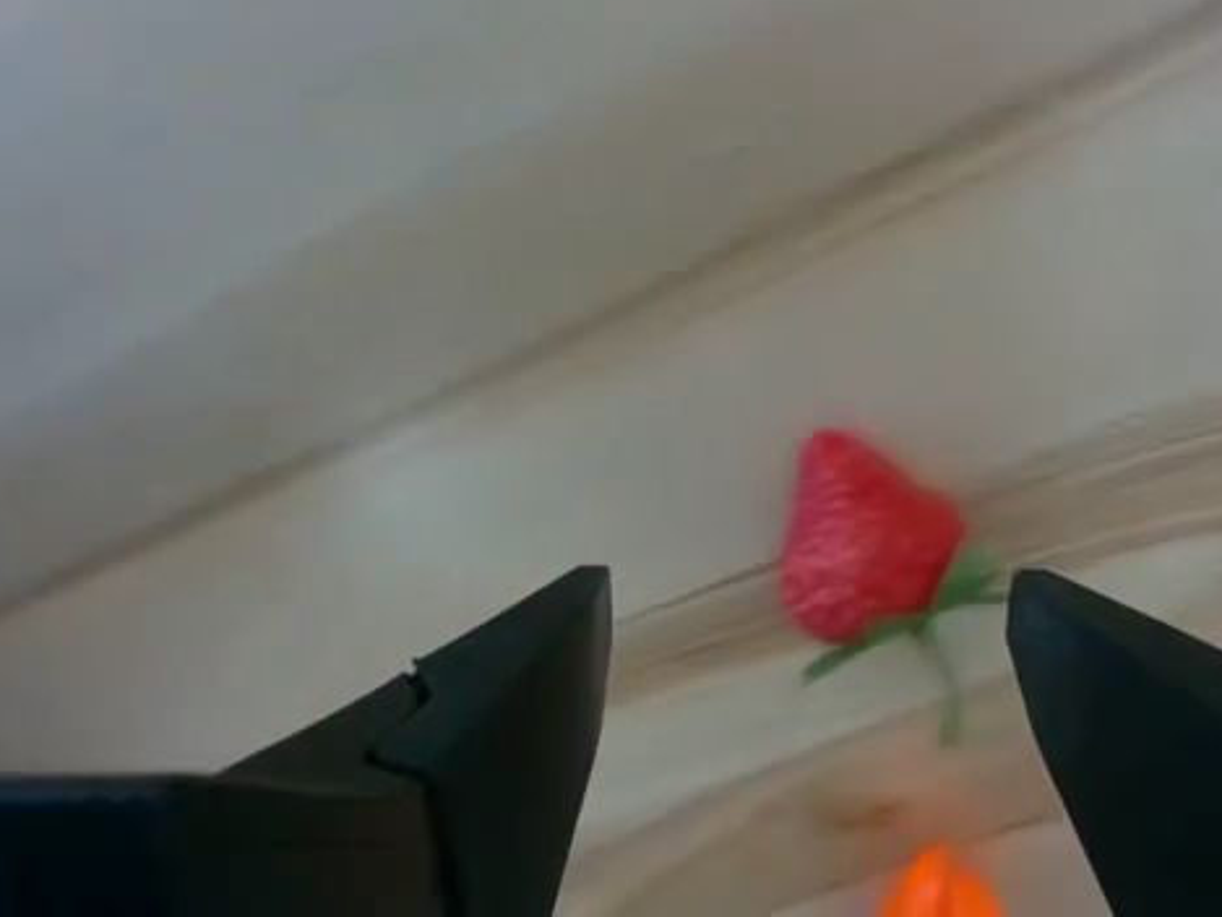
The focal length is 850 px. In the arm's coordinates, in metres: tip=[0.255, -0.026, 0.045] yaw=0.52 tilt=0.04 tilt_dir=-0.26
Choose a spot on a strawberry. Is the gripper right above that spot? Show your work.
Strawberry: at (876, 566)
Going straight down, the gripper lands at: (780, 438)
Offset right in the image ≈ 0.017 m
Offset up in the image ≈ -0.019 m
Image right, in the arm's axes = (cos(yaw), sin(yaw)) = (cos(0.52), sin(0.52)) = (0.868, 0.497)
Image up, in the arm's axes = (-sin(yaw), cos(yaw)) = (-0.497, 0.868)
Move = offset right × image right + offset up × image up = 0.017 × (0.868, 0.497) + (-0.019) × (-0.497, 0.868) = (0.024, -0.008) m
Goal = tip + move = (0.255, -0.026) + (0.024, -0.008) = (0.279, -0.034) m
Length of the move = √(0.024² + (-0.008)²) = 0.025 m
Lined up (within 0.02 m)? 0.025 ≥ 0.02, so no
